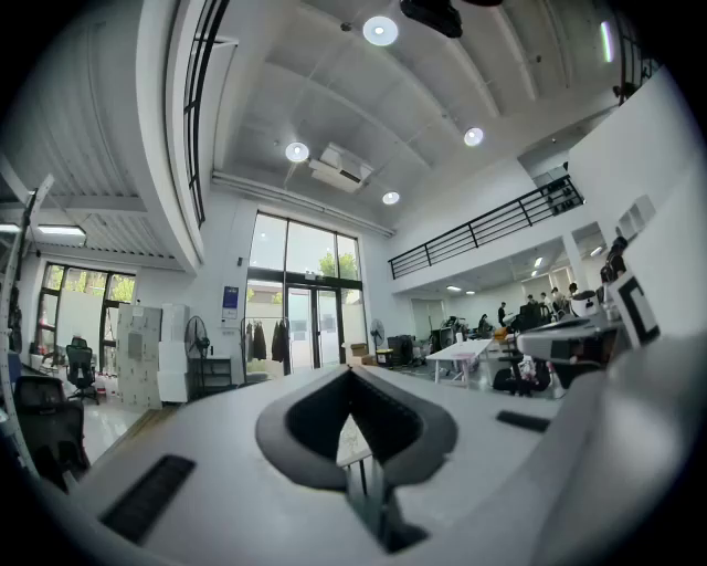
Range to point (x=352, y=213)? 5.59 metres
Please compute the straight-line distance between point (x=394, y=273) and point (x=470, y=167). 4.38 metres
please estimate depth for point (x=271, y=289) 3.74 metres
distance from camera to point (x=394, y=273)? 6.13 metres
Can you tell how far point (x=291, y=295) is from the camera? 4.04 metres
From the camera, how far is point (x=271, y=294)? 3.71 metres
